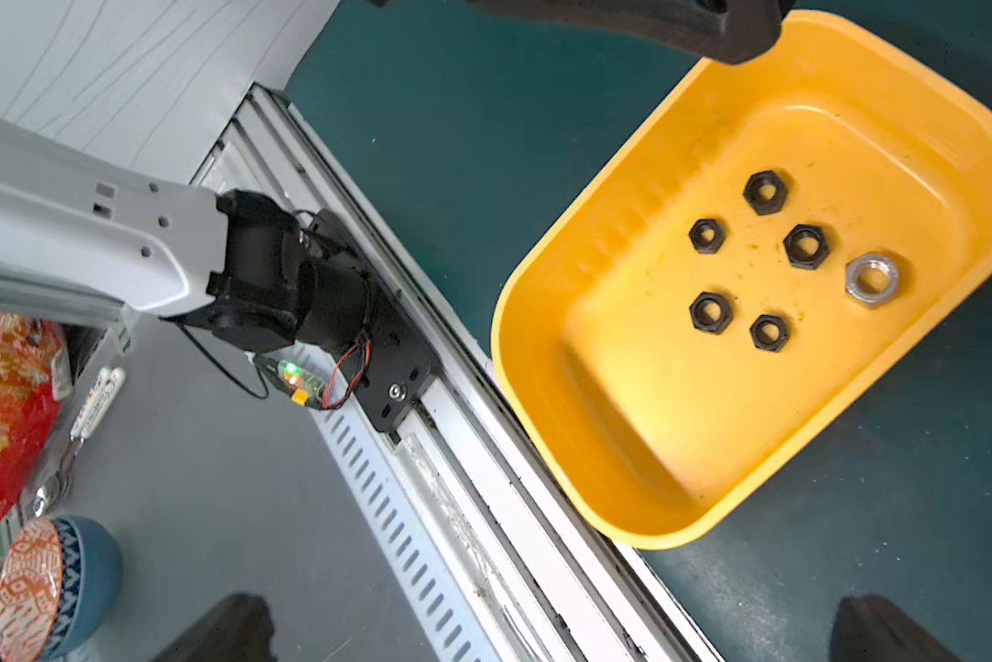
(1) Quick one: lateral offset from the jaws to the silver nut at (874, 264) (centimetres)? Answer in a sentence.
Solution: The side offset from the fingertips to the silver nut at (874, 264) works out to 17.5 cm right.
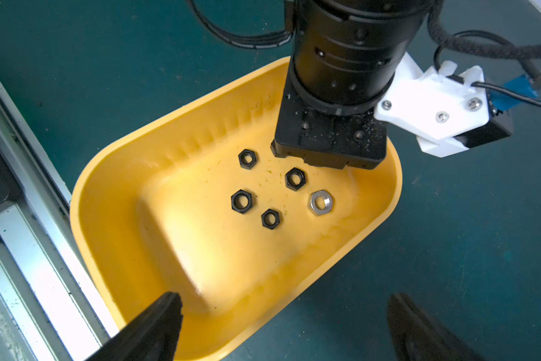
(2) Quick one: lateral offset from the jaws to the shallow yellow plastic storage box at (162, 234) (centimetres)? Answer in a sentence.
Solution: The side offset from the fingertips to the shallow yellow plastic storage box at (162, 234) works out to 11.6 cm left.
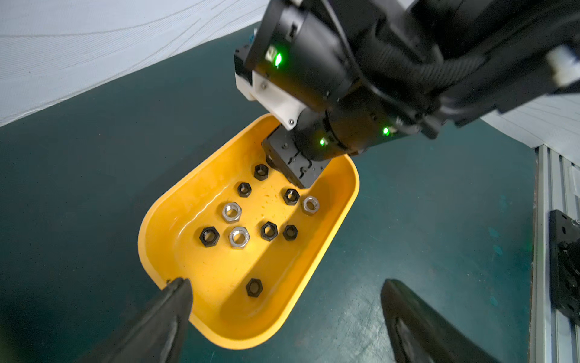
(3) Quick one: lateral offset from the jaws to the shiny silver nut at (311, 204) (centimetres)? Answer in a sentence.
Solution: The side offset from the fingertips to the shiny silver nut at (311, 204) works out to 3.6 cm right.
